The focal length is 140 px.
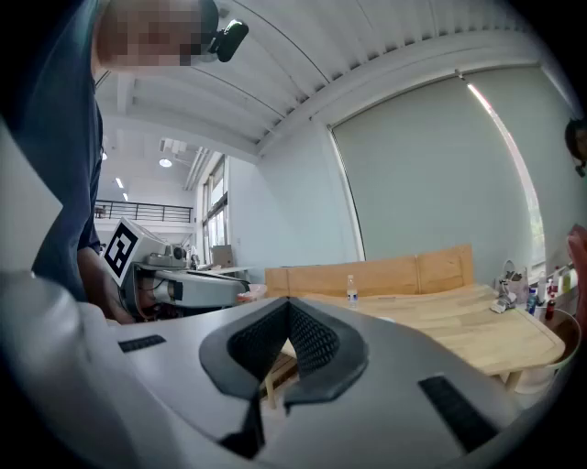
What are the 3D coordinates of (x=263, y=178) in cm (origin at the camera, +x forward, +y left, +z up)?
(216.4, 48.5, 88.3)

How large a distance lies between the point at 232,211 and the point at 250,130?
1.680 metres

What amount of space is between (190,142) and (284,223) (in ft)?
6.030

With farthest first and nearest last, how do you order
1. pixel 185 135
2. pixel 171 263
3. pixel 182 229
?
pixel 182 229
pixel 185 135
pixel 171 263

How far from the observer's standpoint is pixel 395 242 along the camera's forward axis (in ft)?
3.580

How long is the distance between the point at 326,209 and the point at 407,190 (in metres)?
0.809

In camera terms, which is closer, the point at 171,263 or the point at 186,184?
the point at 171,263

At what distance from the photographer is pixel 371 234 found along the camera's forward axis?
1.244 meters

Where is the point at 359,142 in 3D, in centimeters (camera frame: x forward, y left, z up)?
(130.2, -73.2, 99.8)

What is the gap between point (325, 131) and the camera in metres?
1.450

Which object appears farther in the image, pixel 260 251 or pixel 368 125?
pixel 260 251

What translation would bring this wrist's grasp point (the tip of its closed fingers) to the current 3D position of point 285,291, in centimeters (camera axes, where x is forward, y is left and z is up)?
(147.4, 8.4, -66.5)

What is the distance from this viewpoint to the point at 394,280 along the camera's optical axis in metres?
0.870

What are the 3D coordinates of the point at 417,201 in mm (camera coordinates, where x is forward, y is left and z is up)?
(966, -1097, 272)

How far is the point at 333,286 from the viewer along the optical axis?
3.925ft

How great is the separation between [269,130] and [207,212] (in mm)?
5052

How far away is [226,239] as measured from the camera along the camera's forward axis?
12.659ft

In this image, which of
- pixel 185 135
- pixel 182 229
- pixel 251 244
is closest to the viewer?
pixel 185 135

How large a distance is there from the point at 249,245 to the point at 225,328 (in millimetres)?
2410

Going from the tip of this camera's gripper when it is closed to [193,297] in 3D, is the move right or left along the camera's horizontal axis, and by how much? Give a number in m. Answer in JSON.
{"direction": "left", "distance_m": 0.094}

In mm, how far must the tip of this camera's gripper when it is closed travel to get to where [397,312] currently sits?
866

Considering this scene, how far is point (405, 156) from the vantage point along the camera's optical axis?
100.5 cm

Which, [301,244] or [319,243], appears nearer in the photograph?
[319,243]

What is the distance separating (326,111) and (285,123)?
0.636 metres

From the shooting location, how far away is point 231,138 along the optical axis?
1830mm

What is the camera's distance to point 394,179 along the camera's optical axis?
1.090 metres

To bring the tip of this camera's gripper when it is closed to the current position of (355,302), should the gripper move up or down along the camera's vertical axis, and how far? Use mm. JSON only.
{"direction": "down", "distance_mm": 399}
